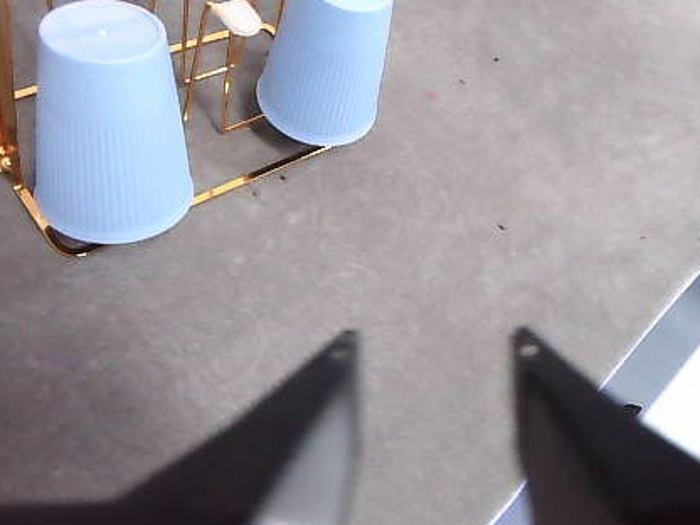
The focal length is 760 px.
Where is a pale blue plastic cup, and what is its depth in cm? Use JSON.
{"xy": [113, 172], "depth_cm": 38.9}
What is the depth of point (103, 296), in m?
0.447
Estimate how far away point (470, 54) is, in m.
0.682
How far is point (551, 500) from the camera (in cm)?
11.4
